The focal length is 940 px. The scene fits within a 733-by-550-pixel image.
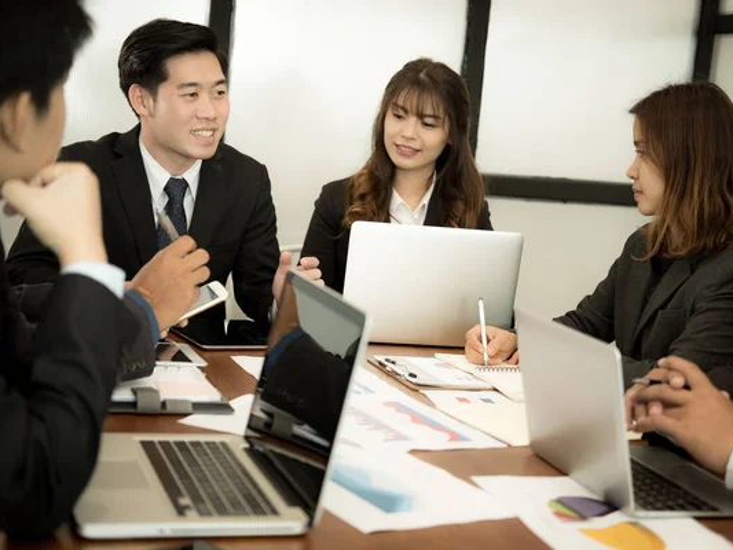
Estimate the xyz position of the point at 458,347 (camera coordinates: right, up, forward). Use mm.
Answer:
(248, -194, 2524)

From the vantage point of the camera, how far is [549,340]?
147cm

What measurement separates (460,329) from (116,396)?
3.57 feet

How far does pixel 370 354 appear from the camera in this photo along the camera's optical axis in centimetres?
232

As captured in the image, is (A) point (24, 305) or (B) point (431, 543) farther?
(A) point (24, 305)

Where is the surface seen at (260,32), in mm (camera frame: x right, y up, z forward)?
(-451, 1034, 4016)

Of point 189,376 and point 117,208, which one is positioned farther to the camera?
point 117,208

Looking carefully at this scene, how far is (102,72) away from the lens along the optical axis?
151 inches

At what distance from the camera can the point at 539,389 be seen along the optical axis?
1562mm

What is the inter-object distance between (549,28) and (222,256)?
85.8 inches

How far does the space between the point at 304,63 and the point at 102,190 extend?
1.54 metres

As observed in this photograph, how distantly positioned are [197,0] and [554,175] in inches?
71.6

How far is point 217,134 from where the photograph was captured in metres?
2.95

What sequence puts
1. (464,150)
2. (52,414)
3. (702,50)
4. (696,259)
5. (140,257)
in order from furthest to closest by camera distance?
(702,50), (464,150), (140,257), (696,259), (52,414)

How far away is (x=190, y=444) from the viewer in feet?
4.65

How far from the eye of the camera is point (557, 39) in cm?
435

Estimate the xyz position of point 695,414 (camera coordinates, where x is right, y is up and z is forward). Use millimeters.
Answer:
(517, -220, 1471)

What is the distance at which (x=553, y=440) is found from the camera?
1522 millimetres

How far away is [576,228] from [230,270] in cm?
212

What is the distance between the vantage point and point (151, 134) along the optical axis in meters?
2.92

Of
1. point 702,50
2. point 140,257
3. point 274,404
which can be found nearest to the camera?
point 274,404

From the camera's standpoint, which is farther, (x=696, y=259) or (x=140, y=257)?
(x=140, y=257)

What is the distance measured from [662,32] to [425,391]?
3.14 metres
